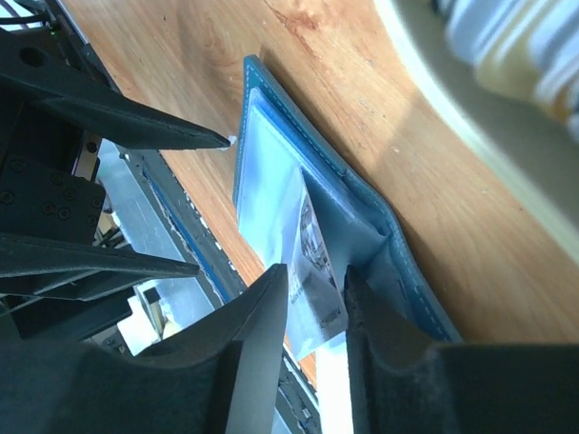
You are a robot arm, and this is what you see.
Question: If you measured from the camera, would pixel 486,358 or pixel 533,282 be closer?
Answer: pixel 486,358

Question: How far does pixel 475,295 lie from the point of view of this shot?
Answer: It's roughly 108 mm from the lens.

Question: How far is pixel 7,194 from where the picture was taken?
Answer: About 192 mm from the camera.

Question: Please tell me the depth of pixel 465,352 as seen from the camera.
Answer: I'd estimate 32 mm.

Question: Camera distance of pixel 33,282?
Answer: 199 mm from the camera.

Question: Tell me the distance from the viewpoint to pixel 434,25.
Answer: It's 87 mm away.

